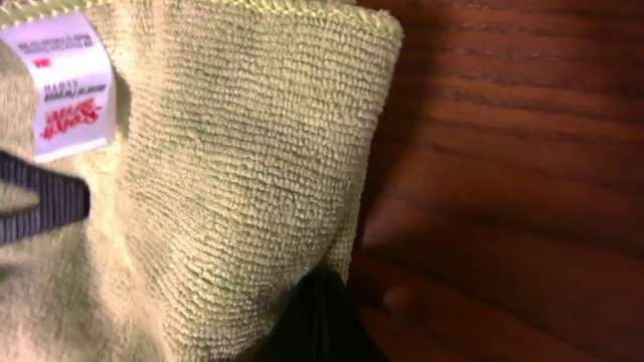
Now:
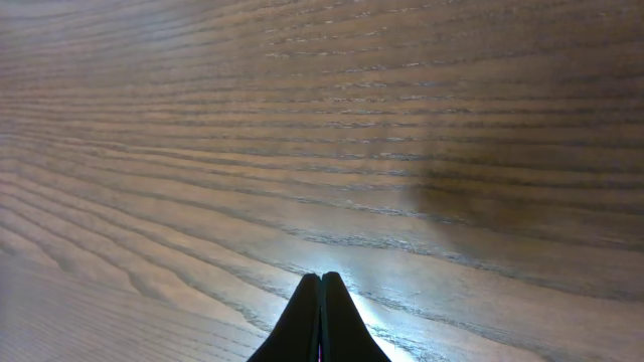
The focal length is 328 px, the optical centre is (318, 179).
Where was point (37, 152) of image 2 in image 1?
out of view
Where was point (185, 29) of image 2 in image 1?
out of view
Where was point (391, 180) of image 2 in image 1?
[602, 127]
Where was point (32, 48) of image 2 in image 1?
out of view
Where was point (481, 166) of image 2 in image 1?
out of view
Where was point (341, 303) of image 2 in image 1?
on the gripper
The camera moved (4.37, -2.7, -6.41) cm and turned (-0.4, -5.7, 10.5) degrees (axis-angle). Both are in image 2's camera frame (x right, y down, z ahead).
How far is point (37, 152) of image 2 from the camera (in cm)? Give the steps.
In image 1: out of view, so can't triangulate
Depth by eye ≈ 25.9 cm
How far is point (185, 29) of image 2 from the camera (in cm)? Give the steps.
In image 1: out of view, so can't triangulate
Depth by eye ≈ 18.8 cm
